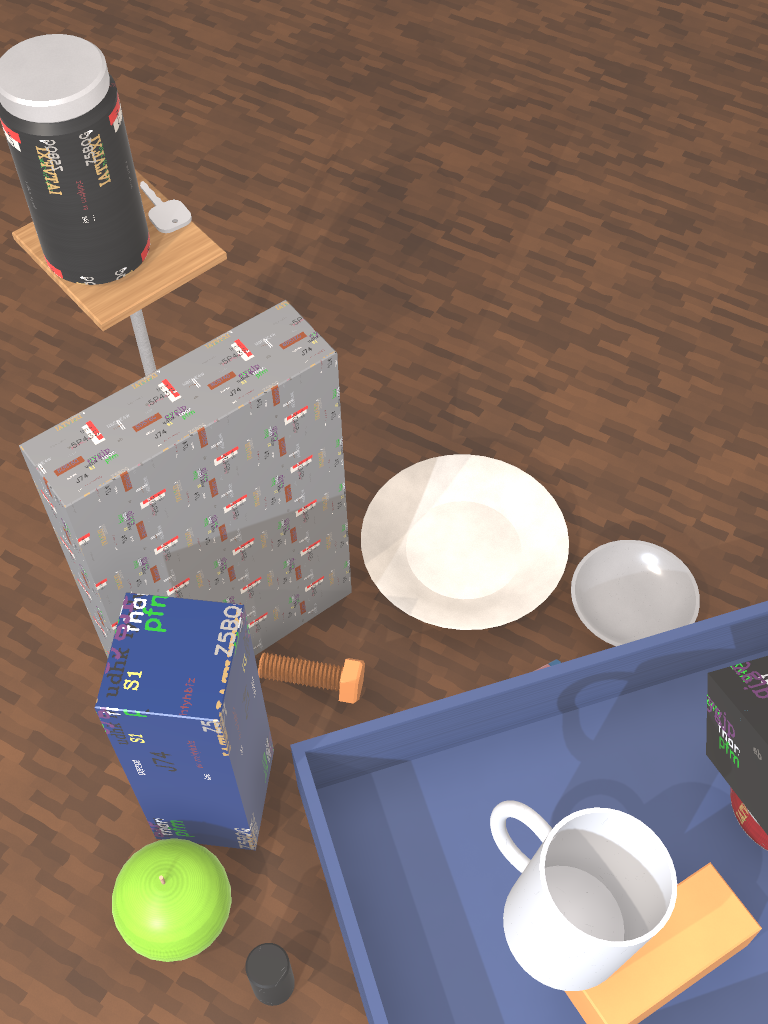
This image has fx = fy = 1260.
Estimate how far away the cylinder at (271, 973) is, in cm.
77.3
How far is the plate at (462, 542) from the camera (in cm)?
99.8
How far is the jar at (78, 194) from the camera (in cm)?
75.4
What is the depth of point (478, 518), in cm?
103.5
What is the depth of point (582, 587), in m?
0.99
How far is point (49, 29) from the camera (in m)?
1.41
